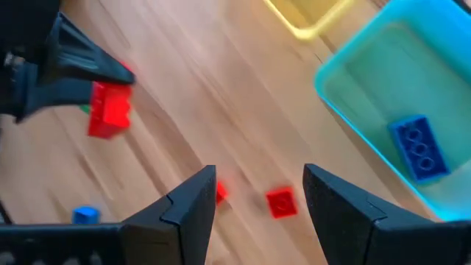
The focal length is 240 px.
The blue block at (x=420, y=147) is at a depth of 10 inches.
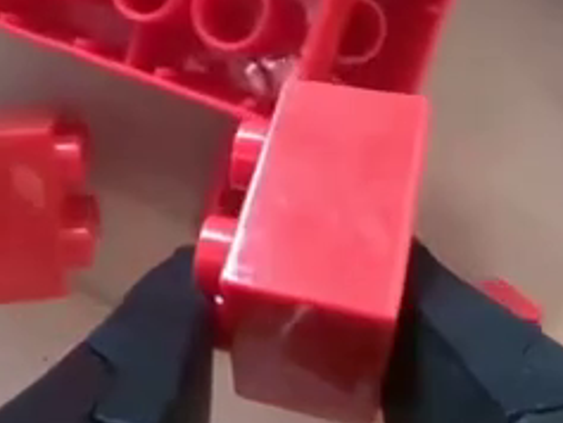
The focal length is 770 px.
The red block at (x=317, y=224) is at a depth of 3 inches.
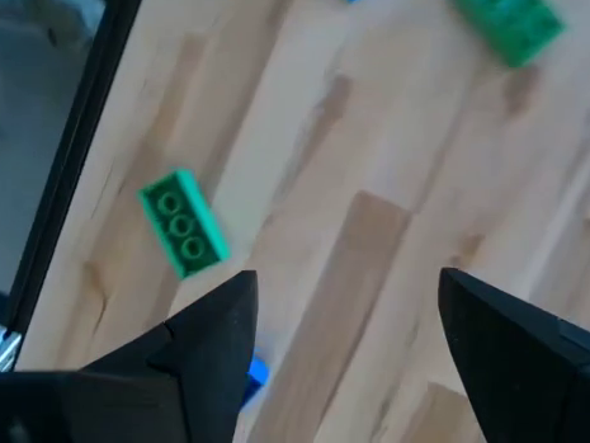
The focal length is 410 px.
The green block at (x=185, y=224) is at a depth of 11 inches.
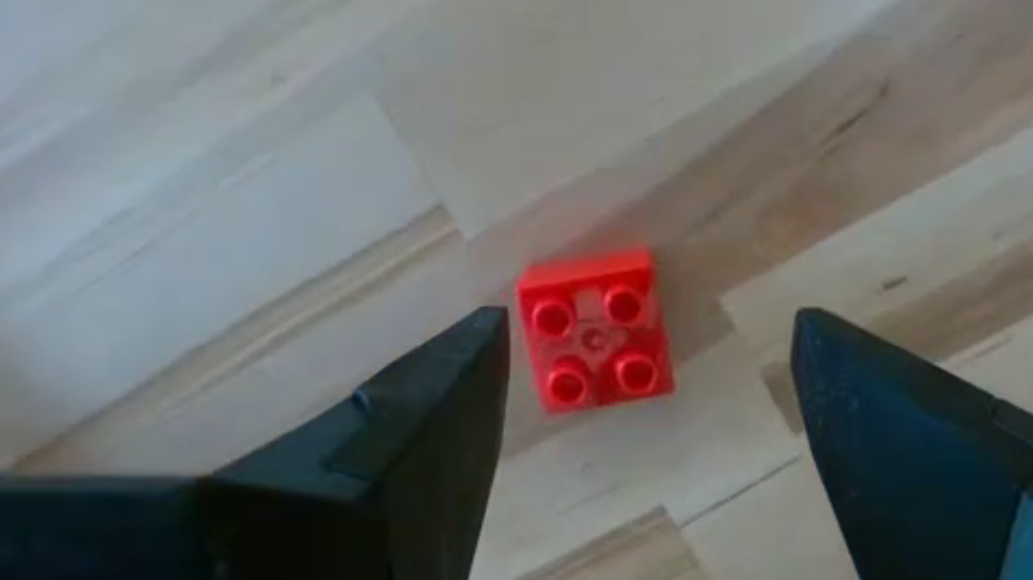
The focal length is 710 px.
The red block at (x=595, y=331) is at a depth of 6 inches.
